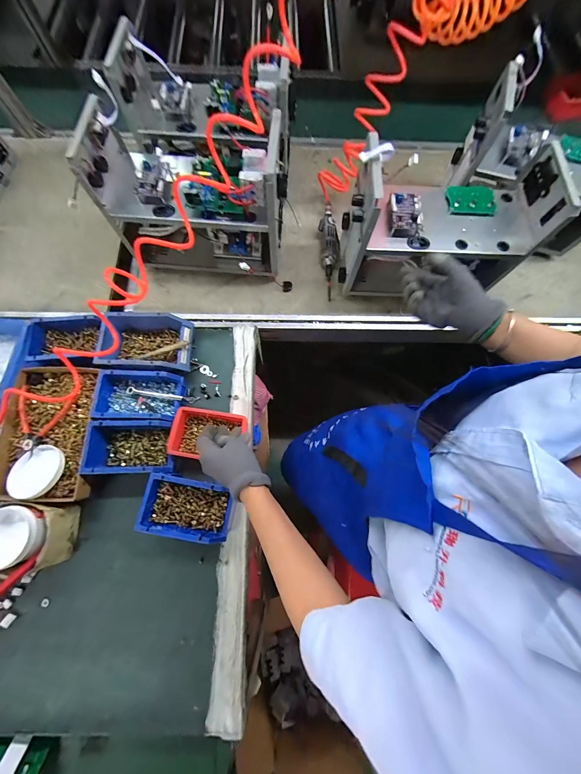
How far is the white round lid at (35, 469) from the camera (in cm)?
53.0
